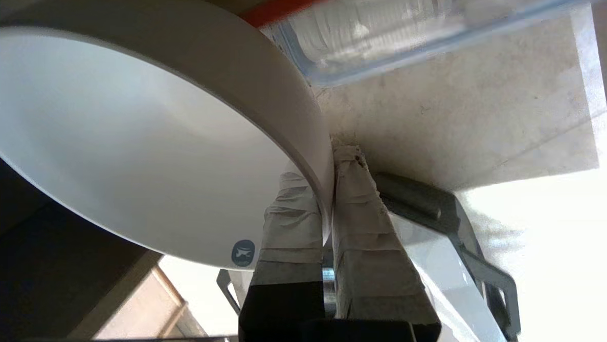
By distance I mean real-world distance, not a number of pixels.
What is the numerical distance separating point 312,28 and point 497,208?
56.1cm

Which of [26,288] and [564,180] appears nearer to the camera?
[26,288]

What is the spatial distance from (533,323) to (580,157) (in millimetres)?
441

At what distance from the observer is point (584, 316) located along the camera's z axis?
0.725 meters

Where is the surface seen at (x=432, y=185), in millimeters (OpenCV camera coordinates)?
(274, 30, 704)

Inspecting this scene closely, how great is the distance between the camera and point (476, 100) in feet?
1.962

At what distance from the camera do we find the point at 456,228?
50.6 cm

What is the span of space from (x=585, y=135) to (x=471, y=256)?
0.303 m

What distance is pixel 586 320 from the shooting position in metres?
0.729

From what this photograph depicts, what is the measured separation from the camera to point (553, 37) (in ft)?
1.697

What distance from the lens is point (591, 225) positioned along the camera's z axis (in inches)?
24.68

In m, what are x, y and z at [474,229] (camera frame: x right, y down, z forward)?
(0.375, 0.128, 0.722)

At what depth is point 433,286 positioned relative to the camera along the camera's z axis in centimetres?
52.3

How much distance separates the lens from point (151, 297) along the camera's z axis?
1141 millimetres

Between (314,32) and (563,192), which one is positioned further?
(563,192)

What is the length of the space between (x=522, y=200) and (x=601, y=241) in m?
0.160

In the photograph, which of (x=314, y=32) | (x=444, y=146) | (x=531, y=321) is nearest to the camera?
(x=314, y=32)

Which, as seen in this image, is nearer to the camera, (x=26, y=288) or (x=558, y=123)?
(x=26, y=288)

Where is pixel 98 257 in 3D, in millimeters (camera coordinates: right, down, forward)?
(-218, 92, 341)

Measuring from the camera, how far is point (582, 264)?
67.0 centimetres

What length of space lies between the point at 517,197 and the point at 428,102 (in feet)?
0.863

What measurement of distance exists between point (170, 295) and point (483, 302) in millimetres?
1079

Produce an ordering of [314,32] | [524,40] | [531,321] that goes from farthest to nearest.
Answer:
[531,321] > [524,40] > [314,32]
